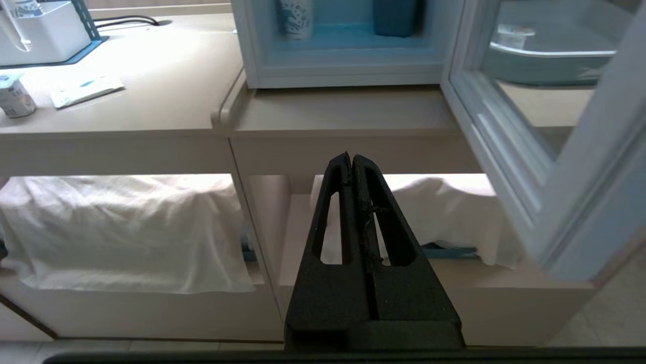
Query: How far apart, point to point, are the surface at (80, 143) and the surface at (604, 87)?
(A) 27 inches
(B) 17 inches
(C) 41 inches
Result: (A) 27 inches
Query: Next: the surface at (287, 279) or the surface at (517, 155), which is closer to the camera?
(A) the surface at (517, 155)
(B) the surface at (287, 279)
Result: (A) the surface at (517, 155)
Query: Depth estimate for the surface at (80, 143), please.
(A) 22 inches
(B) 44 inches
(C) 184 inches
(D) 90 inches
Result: (A) 22 inches
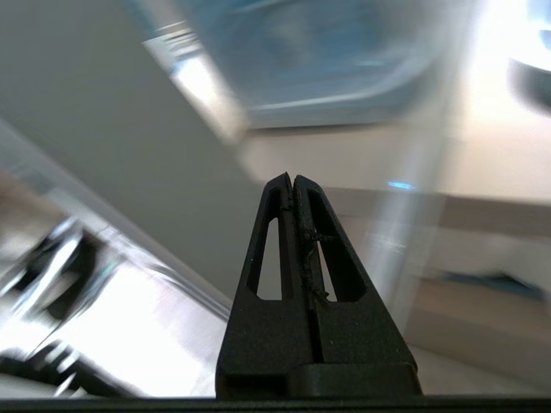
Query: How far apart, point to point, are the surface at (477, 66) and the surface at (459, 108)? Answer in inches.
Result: 3 inches.
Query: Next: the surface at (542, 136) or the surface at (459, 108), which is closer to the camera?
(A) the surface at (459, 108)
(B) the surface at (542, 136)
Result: (B) the surface at (542, 136)
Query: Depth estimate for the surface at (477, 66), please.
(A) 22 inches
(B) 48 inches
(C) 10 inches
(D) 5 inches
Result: (A) 22 inches
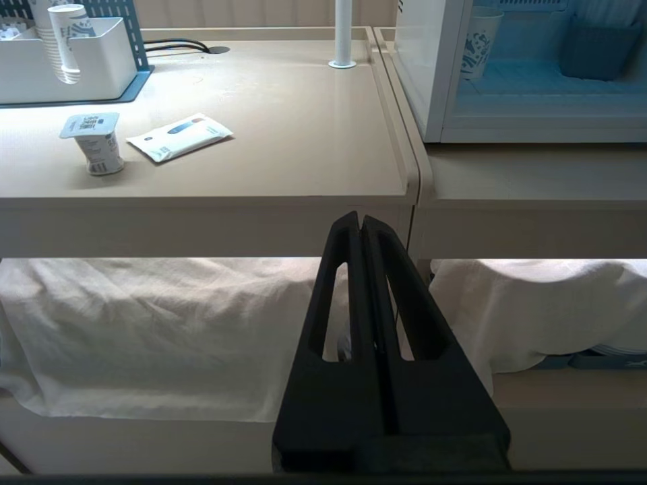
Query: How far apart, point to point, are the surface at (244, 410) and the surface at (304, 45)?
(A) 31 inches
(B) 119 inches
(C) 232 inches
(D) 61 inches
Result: (A) 31 inches
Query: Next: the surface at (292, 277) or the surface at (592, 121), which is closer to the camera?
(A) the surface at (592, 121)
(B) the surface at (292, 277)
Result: (A) the surface at (592, 121)
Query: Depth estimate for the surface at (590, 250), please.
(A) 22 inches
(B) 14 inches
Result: (A) 22 inches
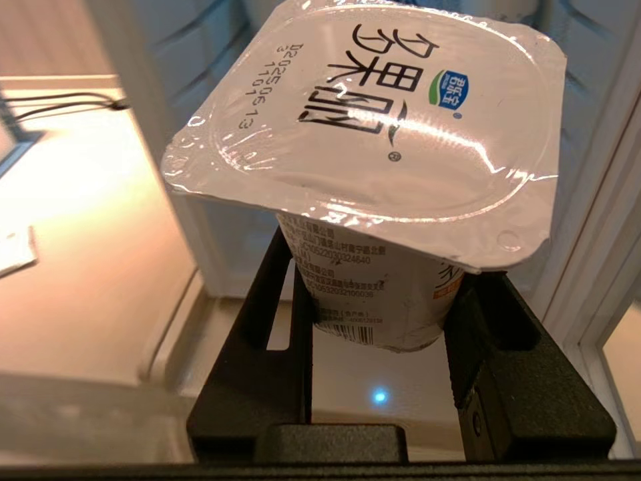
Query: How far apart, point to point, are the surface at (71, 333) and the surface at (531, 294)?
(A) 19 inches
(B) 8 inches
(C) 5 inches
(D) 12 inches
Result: (A) 19 inches
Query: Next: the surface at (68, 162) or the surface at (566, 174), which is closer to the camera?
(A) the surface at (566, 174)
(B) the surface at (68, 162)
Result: (A) the surface at (566, 174)
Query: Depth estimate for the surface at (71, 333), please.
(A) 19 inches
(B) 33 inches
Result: (A) 19 inches
